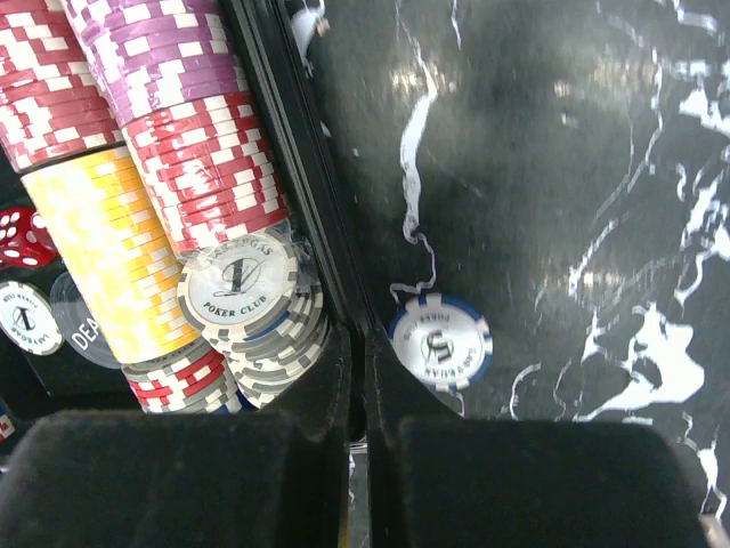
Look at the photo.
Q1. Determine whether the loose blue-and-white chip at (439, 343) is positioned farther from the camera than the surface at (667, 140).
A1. yes

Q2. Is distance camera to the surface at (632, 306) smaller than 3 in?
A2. no

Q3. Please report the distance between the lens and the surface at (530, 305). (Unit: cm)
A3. The surface at (530, 305) appears at a camera distance of 15.8 cm.

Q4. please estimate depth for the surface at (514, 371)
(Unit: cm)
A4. The z-distance from the camera to the surface at (514, 371) is 17.0 cm.

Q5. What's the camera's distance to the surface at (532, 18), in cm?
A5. Looking through the camera, the surface at (532, 18) is about 12.6 cm away.

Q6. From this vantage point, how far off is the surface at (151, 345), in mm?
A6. From the viewpoint of this photo, the surface at (151, 345) is 149 mm away.

